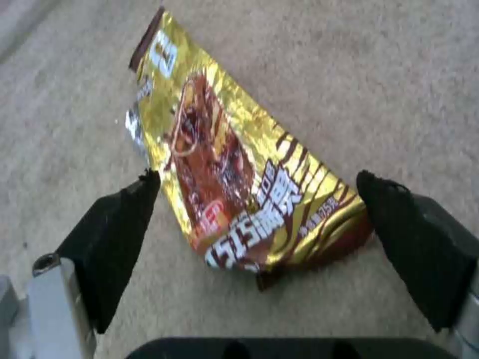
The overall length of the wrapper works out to 16.7 centimetres.
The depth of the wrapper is 13.4 centimetres.
